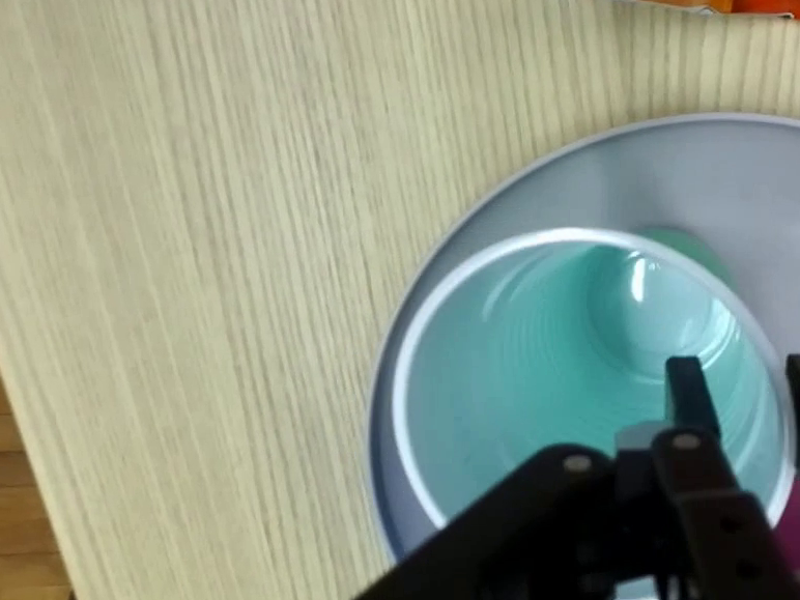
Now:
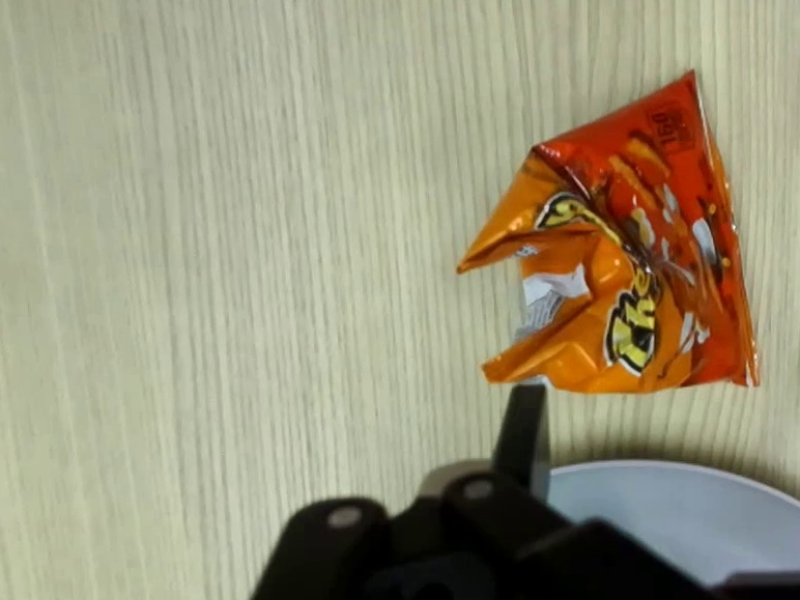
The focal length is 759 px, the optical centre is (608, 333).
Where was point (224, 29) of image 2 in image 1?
out of view
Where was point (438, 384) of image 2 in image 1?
[451, 64]
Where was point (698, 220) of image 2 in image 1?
out of view
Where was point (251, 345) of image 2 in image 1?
[237, 39]
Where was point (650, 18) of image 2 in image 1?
out of view
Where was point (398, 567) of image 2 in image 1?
on the gripper
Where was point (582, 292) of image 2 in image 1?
out of view
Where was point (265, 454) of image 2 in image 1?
[271, 171]
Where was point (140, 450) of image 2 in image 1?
[136, 181]
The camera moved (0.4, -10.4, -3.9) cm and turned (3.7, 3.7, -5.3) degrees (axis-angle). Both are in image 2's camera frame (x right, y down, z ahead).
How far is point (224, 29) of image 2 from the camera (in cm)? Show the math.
Match in image 1: out of view, so can't triangulate
Depth ≈ 28.1 cm
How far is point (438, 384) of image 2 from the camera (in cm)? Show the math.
Match in image 1: (451, 64)
Lens distortion: small
Corrected for the turn = (451, 64) rotated by (-3.7, -3.7, 5.3) degrees = (426, 99)
Parallax in y = 99 − 384 = -285 px
Pixels from centre = 99 − 333 = -234 px
Depth = (focal length × move down − pixels from centre × move ahead) / parallax = (759 × (-10.4) − (-234) × (-3.9)) / (-285) = (-7893.6 − 912.6) / (-285) = -8806.2 / (-285) = 30.9 cm
